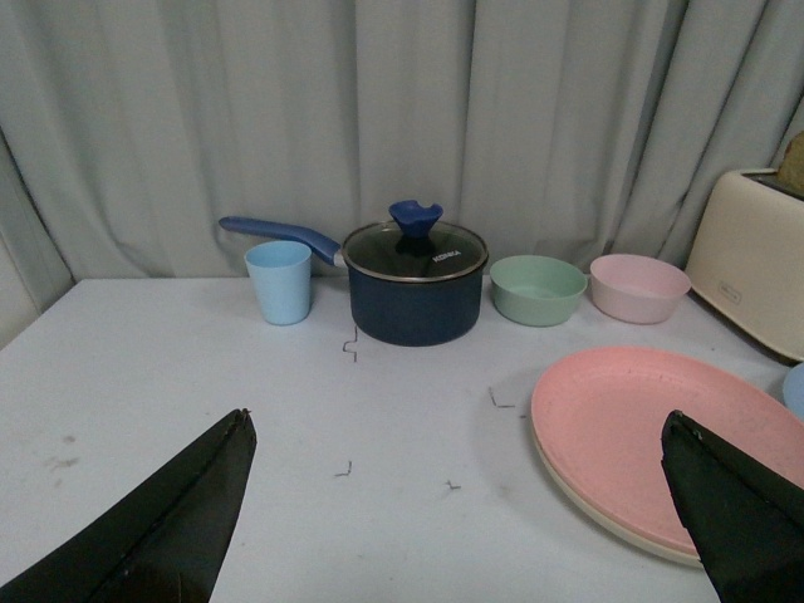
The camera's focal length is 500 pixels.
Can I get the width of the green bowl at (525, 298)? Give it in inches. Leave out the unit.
4.4
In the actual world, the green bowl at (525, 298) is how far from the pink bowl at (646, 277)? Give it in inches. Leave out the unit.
8.1
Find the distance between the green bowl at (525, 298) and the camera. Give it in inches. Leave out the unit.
22.8
